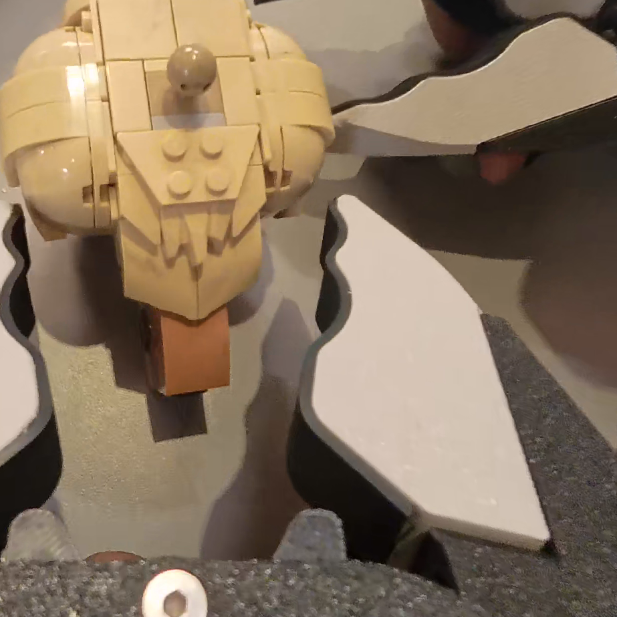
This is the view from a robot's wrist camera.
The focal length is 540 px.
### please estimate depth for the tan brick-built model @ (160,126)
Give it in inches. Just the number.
4.0

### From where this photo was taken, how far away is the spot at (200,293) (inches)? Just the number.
4.5

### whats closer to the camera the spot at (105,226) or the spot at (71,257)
spot at (105,226)

